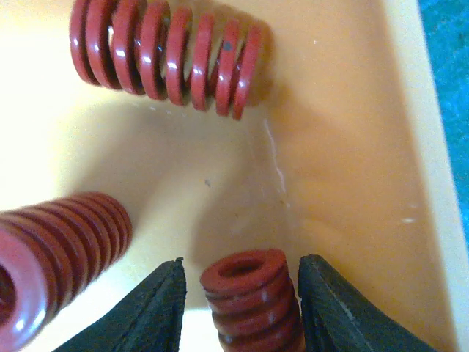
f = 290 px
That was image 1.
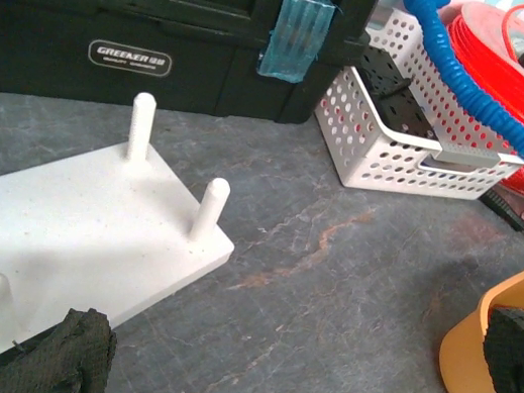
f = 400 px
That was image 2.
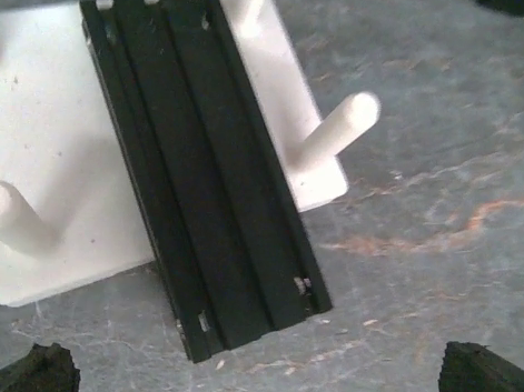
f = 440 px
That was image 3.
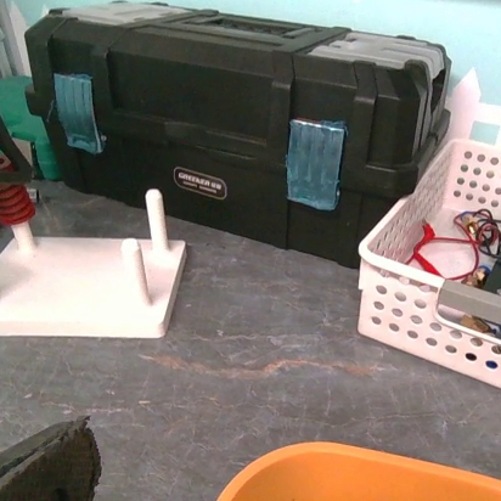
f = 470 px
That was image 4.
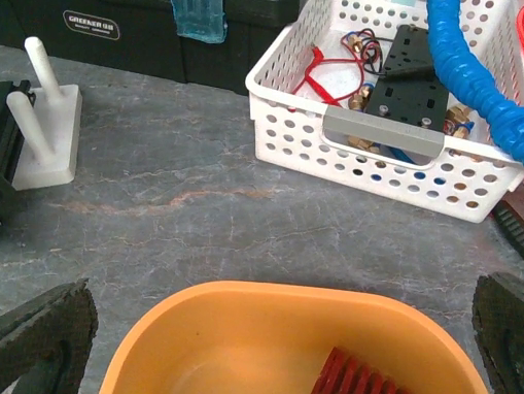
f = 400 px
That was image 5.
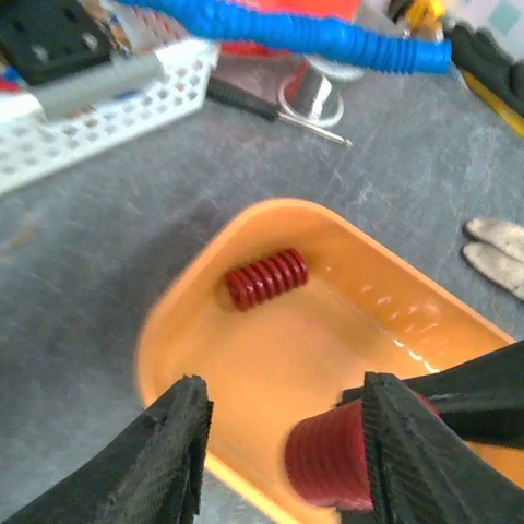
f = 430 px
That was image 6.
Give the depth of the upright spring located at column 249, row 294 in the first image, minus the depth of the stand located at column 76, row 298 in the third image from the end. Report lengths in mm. -289 millimeters
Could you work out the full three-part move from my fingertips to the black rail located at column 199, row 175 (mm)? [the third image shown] 26 millimeters to the left / 18 millimeters up / 95 millimeters forward
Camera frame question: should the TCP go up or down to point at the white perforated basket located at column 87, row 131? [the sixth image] up
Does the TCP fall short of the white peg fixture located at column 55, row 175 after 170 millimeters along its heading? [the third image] no
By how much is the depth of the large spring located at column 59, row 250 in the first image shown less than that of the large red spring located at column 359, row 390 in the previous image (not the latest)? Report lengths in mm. 132 millimeters
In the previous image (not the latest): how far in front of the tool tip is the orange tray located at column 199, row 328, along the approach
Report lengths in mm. roughly 75 millimeters
